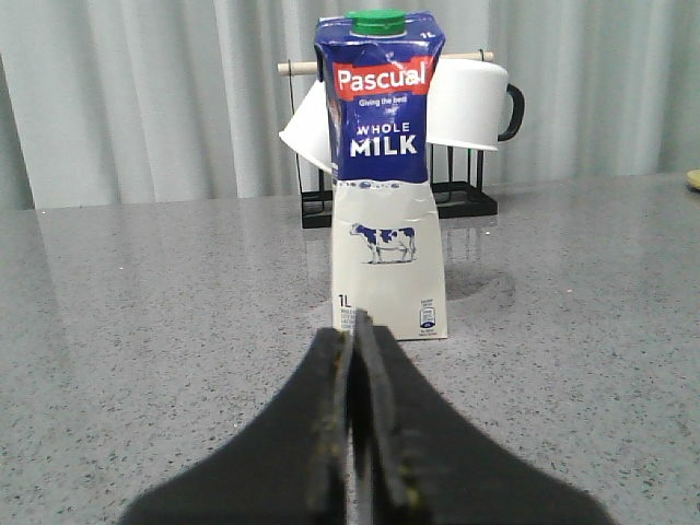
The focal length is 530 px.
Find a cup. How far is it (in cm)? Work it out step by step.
Position in the image: (467, 90)
Endpoints: (470, 147), (480, 61)
Apparent size = √((480 − 470)² + (147 − 61)²) = 87 px
Real size ≈ 8.6 cm
Distance from the camera = focal length × real size ÷ apparent size = 530 × 8.6 ÷ 87 = 52.4 cm
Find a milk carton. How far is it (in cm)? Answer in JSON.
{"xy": [377, 55], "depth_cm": 29.2}
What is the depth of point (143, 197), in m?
0.78
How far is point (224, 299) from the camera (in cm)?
43.0
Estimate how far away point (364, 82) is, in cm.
29.5
